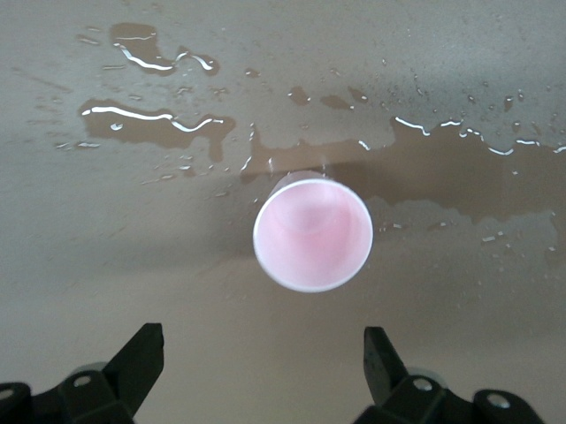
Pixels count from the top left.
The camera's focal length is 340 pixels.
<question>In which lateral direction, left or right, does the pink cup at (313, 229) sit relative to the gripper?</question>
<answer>right</answer>
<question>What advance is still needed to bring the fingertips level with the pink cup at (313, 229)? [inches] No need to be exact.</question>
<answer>6in</answer>
